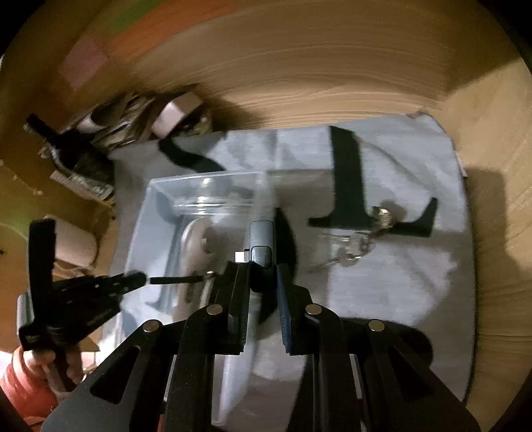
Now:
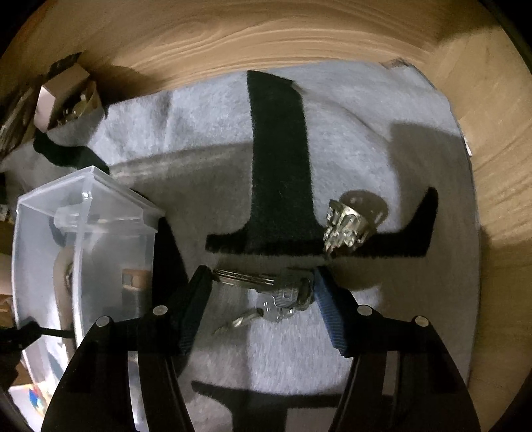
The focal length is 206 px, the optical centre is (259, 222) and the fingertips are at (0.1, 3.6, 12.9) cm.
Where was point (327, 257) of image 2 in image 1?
[373, 232]
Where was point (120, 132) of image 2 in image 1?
[241, 151]
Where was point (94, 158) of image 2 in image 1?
[216, 165]
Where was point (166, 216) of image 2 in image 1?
[280, 207]
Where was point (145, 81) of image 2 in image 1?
[248, 116]
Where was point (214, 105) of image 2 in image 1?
[309, 144]
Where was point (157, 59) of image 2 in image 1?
[260, 102]
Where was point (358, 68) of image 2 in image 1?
[392, 122]
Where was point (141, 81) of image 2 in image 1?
[244, 115]
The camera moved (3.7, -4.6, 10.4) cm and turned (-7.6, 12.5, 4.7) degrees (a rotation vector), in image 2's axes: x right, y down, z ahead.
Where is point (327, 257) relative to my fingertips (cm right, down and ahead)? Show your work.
Same point in image 1: (373, 232)
Lens distortion: significant, but it mostly cancels in the depth
Corrected for the turn = (373, 232) rotated by (7.6, -12.5, -4.7) degrees = (320, 198)
Parallax in y = 198 - 257 = -59 px
Pixels from centre = 198 - 222 = -24 px
Depth = (focal length * move down - pixels from centre * move ahead) / parallax = (206 * (-4.6) - (-24) * 10.4) / (-59) = (-947.6 - (-249.6)) / (-59) = -698 / (-59) = 11.8 cm
Right of the camera ≈ 4.1 cm
Down from the camera ≈ 2.1 cm
From the fingertips = (right, down, depth) - fingertips = (4.1, 2.1, 11.8) - (0.1, 3.6, 12.9) = (4.0, -1.5, -1.1) cm
If I closed now, would that point be between the fingertips? maybe
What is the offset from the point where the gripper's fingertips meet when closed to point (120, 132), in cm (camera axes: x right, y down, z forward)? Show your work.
Same point in image 1: (241, 151)
Lens distortion: too large to triangulate
Estimated depth ≈ 14.9 cm
Right of the camera ≈ -13.2 cm
Down from the camera ≈ -8.6 cm
From the fingertips = (right, down, depth) - fingertips = (-13.2, -8.6, 14.9) - (0.1, 3.6, 12.9) = (-13.3, -12.2, 2.0) cm
If I closed now, would that point be between the fingertips? no
